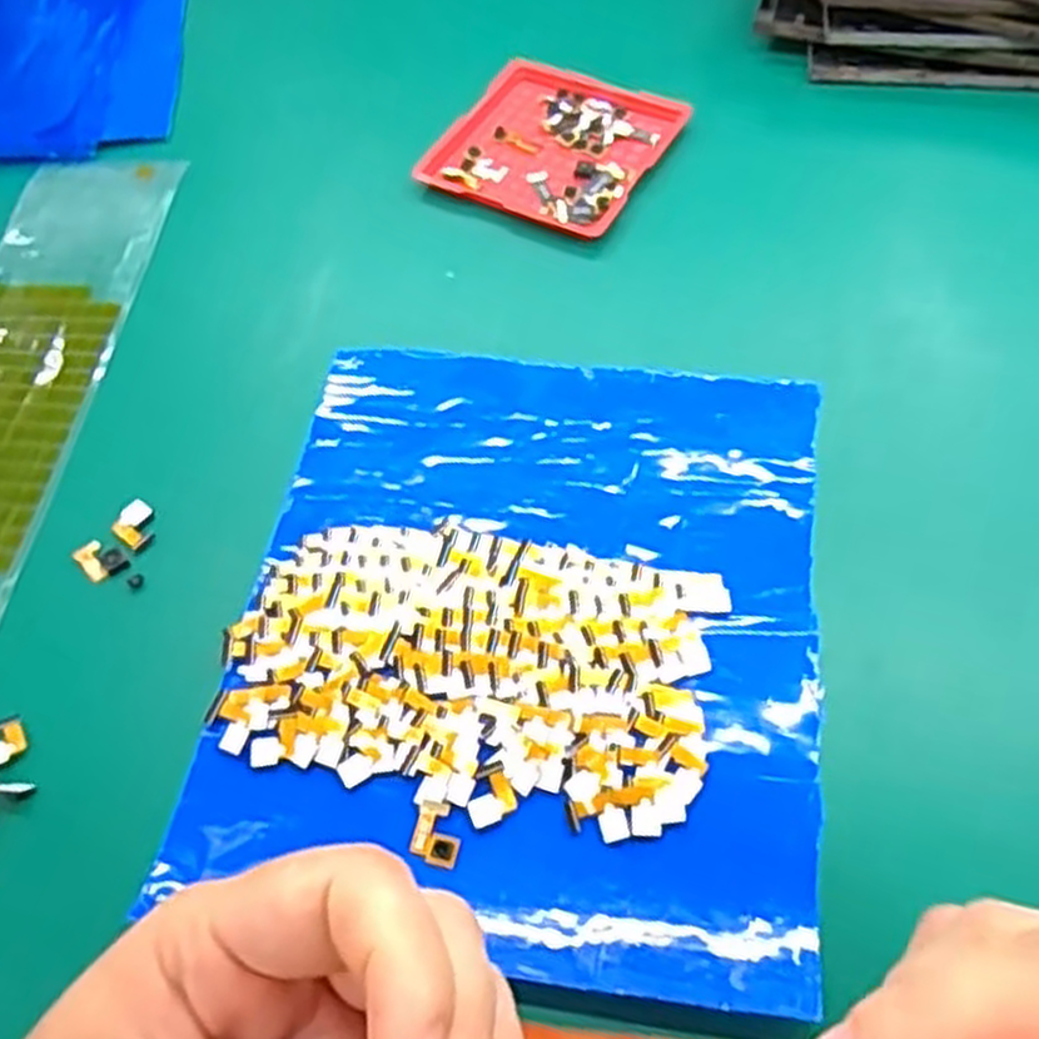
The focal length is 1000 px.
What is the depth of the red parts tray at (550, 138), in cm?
47.7
